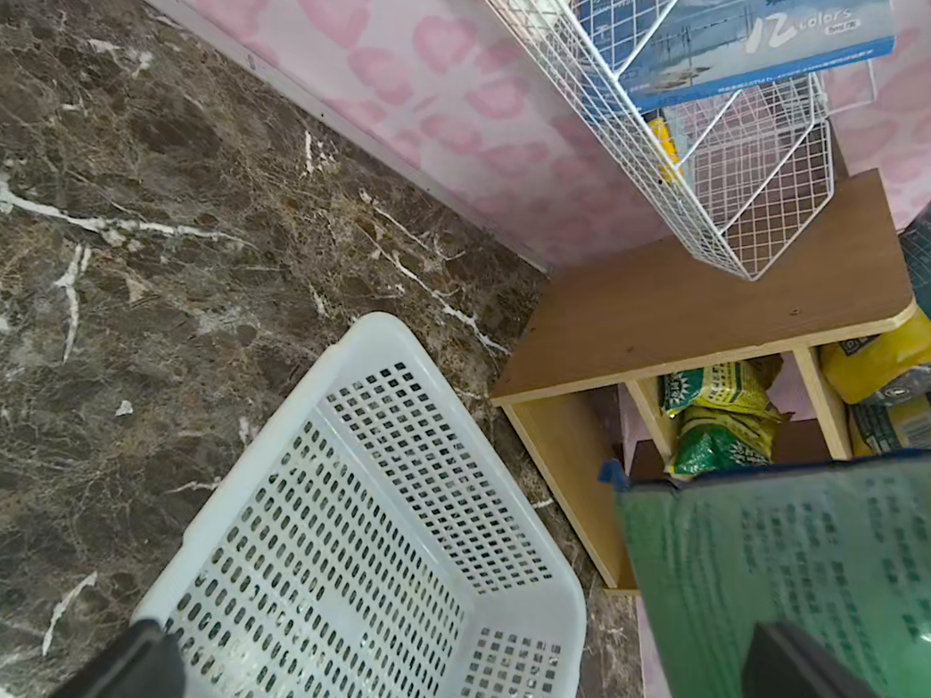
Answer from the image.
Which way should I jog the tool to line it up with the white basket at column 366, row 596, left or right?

left

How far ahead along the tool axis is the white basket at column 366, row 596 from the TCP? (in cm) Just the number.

27.2

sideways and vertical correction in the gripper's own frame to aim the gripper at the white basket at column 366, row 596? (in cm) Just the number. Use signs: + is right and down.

-7.8, 32.2

